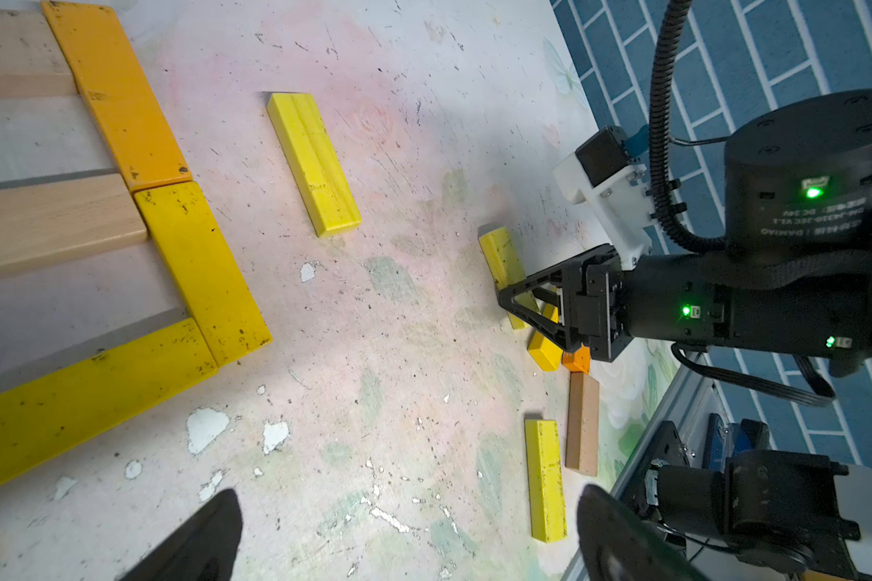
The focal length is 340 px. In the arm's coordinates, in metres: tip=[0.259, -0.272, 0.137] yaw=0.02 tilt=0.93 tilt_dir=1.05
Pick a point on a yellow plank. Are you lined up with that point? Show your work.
Yellow plank: at (3, 435)
Spot straight below the gripper: (282, 449)
Gap right in the picture ≈ -0.108 m
Gap up in the picture ≈ 0.011 m
Picture right, in the arm's axes = (cos(yaw), sin(yaw)) = (cos(0.02), sin(0.02)) = (1.000, 0.020)
Picture up, in the arm's axes = (-sin(yaw), cos(yaw)) = (-0.020, 1.000)
Move = gap right * picture right + gap up * picture up = -0.108 * (1.000, 0.020) + 0.011 * (-0.020, 1.000) = (-0.108, 0.009) m
Target = tip + move = (0.259, -0.272) + (-0.108, 0.009) = (0.151, -0.263) m
Distance to move = sqrt((-0.108)^2 + 0.009^2) = 0.108 m
Lined up (within 0.02 m)? 0.108 >= 0.02, so no
